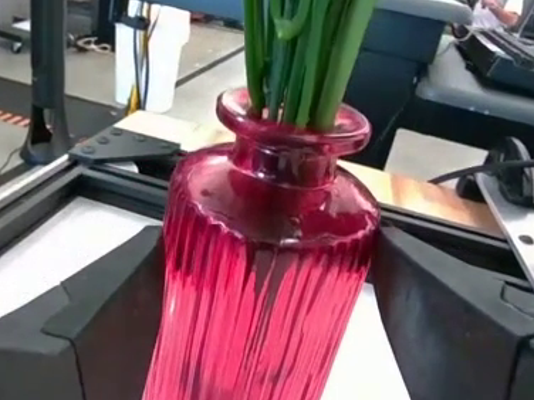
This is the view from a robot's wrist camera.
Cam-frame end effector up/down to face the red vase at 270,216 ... up
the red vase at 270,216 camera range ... 0.10 m
